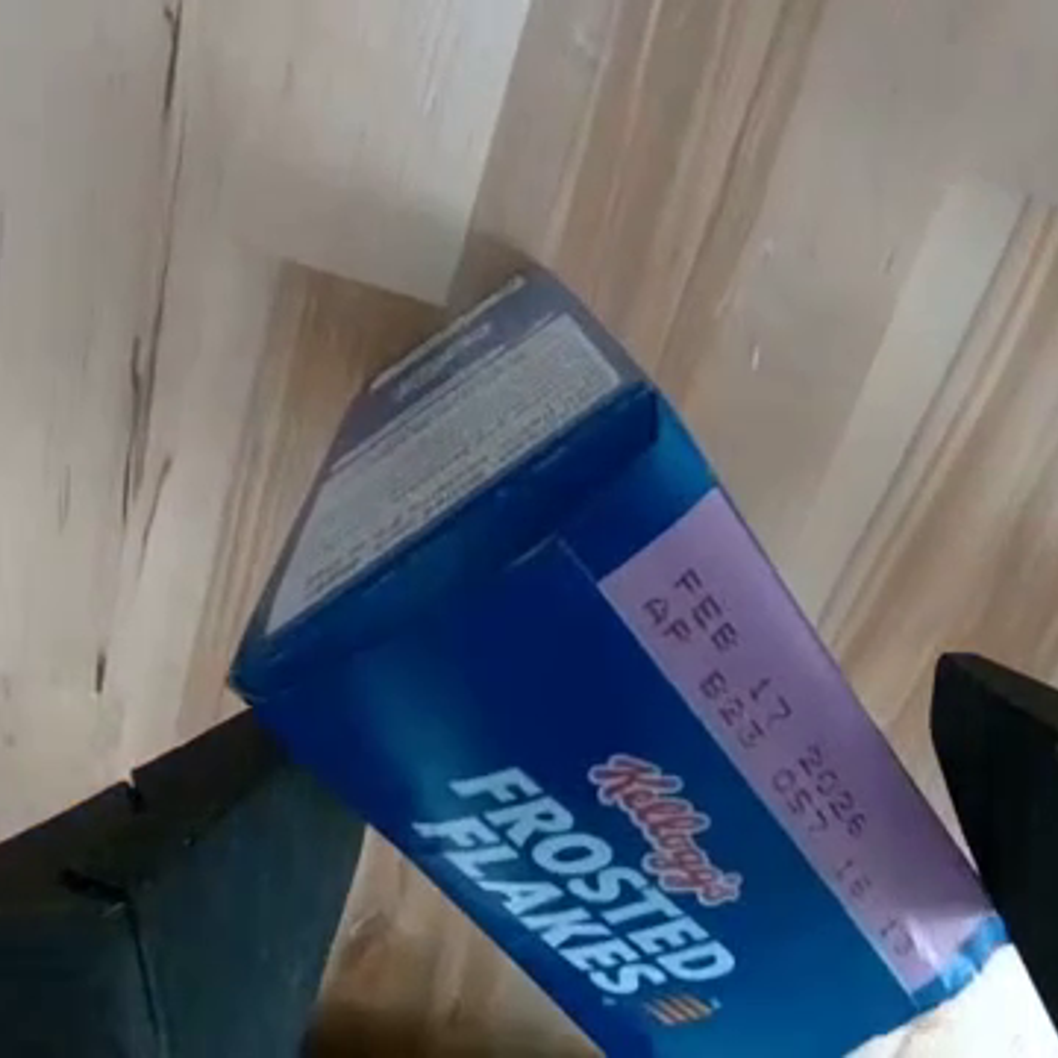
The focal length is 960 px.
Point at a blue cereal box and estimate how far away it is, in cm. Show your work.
Location: (589, 733)
Edge pixels: (414, 865), (790, 597)
Size in the image = √((790 - 414)² + (865 - 597)²) = 462 px
Physical size ≈ 3.9 cm
Depth = focal length × physical size / size in the image = 960 × 3.9 / 462 = 8.1 cm
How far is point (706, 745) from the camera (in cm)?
7.8
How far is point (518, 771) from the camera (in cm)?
7.7
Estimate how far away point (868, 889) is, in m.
0.09
